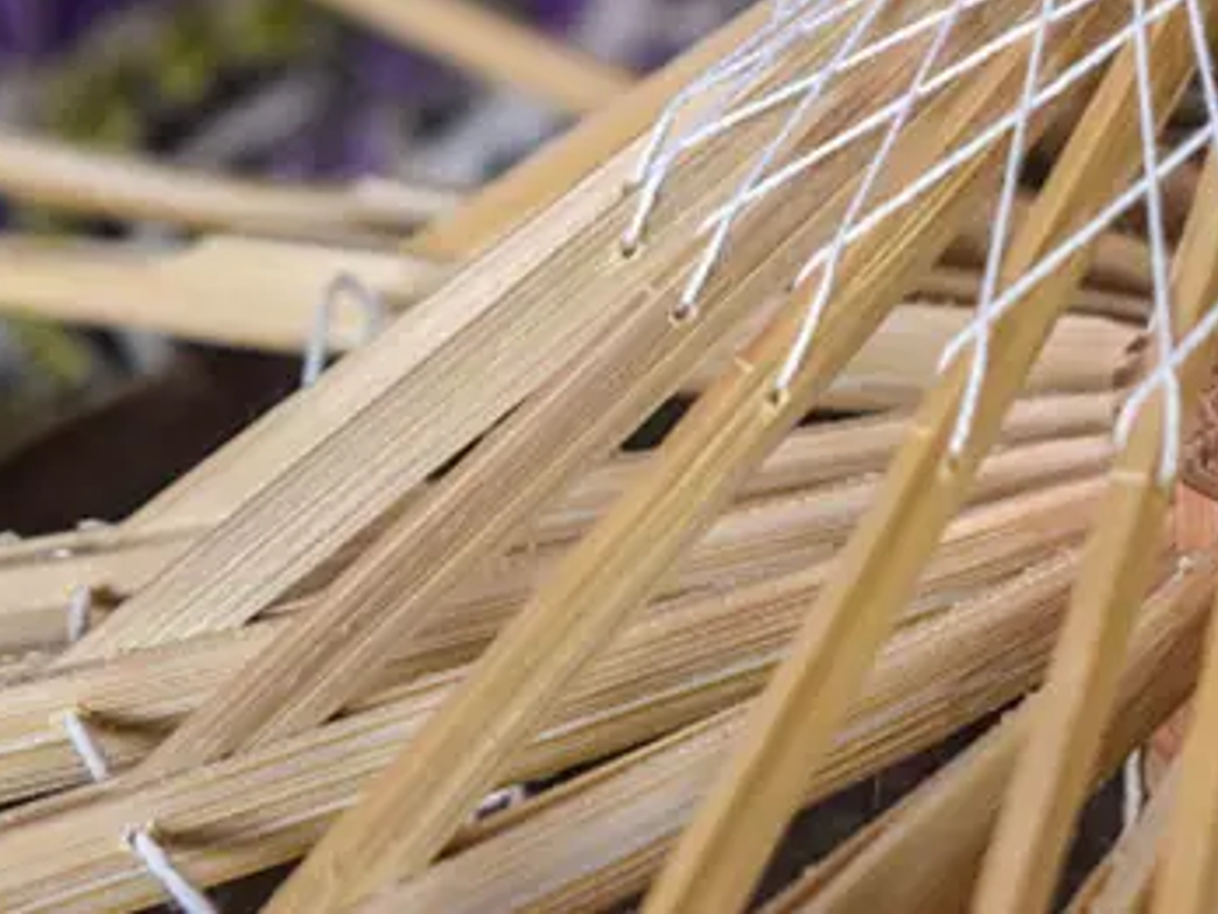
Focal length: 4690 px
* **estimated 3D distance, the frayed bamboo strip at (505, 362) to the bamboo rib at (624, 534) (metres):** 0.032
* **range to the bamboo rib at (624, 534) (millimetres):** 324
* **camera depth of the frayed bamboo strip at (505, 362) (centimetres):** 35.3
